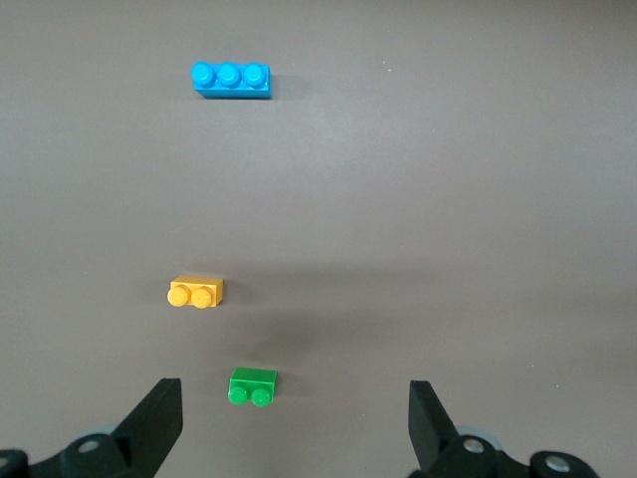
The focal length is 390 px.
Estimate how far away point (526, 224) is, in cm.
55.3
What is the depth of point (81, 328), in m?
0.563
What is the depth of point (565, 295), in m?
0.568
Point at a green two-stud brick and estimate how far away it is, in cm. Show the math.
Pixel: (251, 383)
Endpoints: (229, 385), (273, 389)
Size in the image = sqrt((273 - 229)^2 + (389 - 385)^2) = 44 px
Actual size ≈ 6.3 cm
Distance = focal length * actual size / size in the image = 390 * 6.3 / 44 = 55.8 cm
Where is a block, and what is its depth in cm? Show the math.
Pixel: (215, 80)
Endpoints: (193, 80), (270, 80)
Size in the image = 270 - 193 = 77 px
Actual size ≈ 9.3 cm
Distance = focal length * actual size / size in the image = 390 * 9.3 / 77 = 47.1 cm
